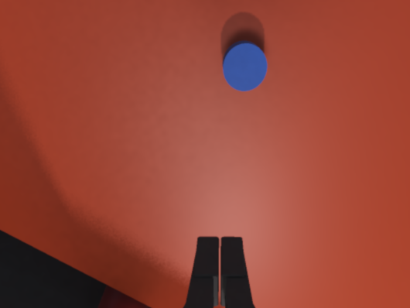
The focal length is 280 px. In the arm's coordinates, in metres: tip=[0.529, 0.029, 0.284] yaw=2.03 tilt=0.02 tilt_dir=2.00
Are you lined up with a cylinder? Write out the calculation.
Cylinder: at (244, 66)
Going straight down, the gripper lands at: (217, 102)
Gap right in the picture: about 0.025 m
Gap up in the picture: about 0.039 m
Picture right, in the arm's axes = (cos(yaw), sin(yaw)) = (cos(2.03), sin(2.03)) = (-0.443, 0.896)
Picture up, in the arm's axes = (-sin(yaw), cos(yaw)) = (-0.896, -0.443)
Move = gap right * picture right + gap up * picture up = 0.025 * (-0.443, 0.896) + 0.039 * (-0.896, -0.443) = (-0.046, 0.005) m
Goal = tip + move = (0.529, 0.029) + (-0.046, 0.005) = (0.483, 0.034) m
Length of the move = sqrt((-0.046)^2 + 0.005^2) = 0.046 m
Lined up (within 0.02 m)? 0.046 >= 0.02, so no
